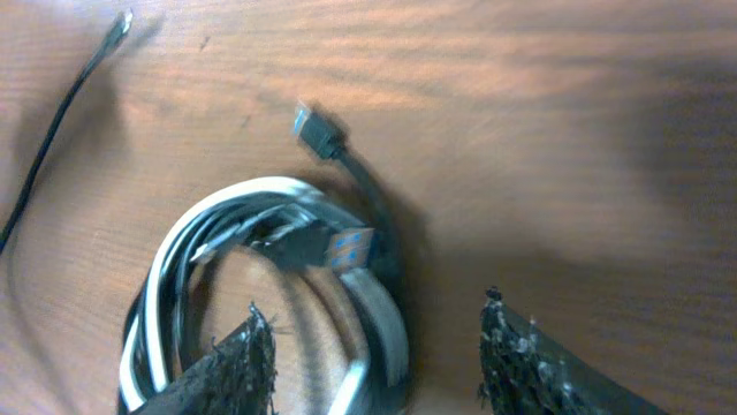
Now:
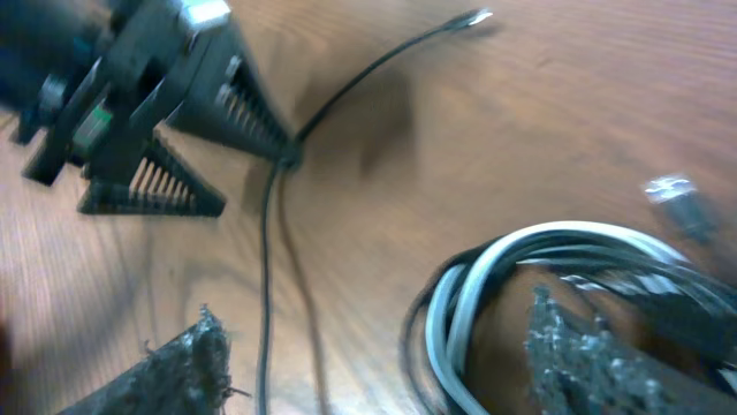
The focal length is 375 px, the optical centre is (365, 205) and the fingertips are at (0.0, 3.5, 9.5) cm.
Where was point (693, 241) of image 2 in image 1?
[329, 158]
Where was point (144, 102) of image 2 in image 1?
out of view
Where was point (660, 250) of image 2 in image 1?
[291, 186]
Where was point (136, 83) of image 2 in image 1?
out of view
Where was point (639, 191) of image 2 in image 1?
[291, 132]
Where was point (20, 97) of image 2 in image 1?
out of view
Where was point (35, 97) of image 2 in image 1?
out of view
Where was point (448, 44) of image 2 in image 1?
[124, 58]
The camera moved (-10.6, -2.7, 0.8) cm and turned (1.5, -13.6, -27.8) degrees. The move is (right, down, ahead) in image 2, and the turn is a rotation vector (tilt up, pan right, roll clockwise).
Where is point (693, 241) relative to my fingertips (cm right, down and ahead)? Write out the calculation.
In image 1: (329, 158)
Lens distortion: small
Without the rotation = (329, 158) rotated by (-1.5, 13.6, 27.8) degrees = (439, 177)
Shift in x = 439 - 693 = -254 px
Pixels from centre = 439 - 365 = 74 px
Depth = (focal length * move right - pixels from centre * move ahead) / shift = (375 * (-10.6) - 74 * 0.8) / (-254) = (-3975 - 59.2) / (-254) = -4034.2 / (-254) = 15.9 cm
Right of the camera ≈ 14.1 cm
Down from the camera ≈ 1.5 cm
From the fingertips = (right, down, depth) - fingertips = (14.1, 1.5, 15.9) - (0.0, 3.5, 9.5) = (14.1, -2.0, 6.4) cm
If I closed now, would that point be between the fingertips? no
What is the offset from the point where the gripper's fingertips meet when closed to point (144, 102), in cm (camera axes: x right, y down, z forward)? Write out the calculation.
In image 1: out of view, so can't triangulate
Depth ≈ 14.3 cm
Right of the camera = (x - centre x) * depth / focal length = (144 - 365) * 14.3 / 375 = -8.4 cm
Down from the camera = (y - centre y) * depth / focal length = (102 - 205) * 14.3 / 375 = -3.9 cm
From the fingertips = (right, down, depth) - fingertips = (-8.4, -3.9, 14.3) - (0.0, 3.5, 9.5) = (-8.4, -7.4, 4.8) cm
If I closed now, would that point be between the fingertips? no
